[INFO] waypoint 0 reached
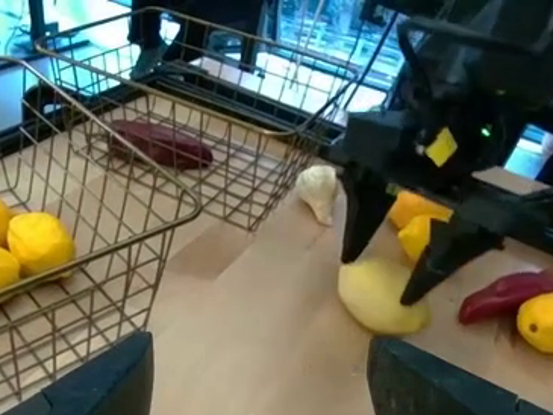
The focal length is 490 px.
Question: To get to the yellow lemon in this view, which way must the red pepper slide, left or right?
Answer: left

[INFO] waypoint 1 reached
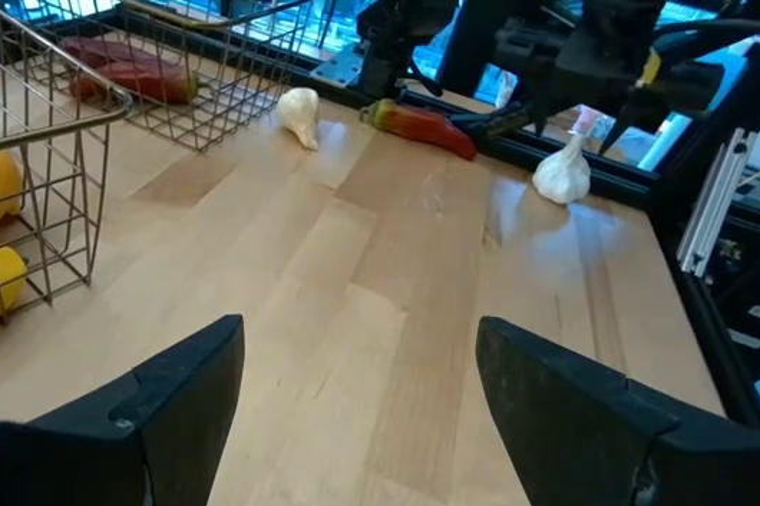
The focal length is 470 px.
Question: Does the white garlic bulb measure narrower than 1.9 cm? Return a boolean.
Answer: False

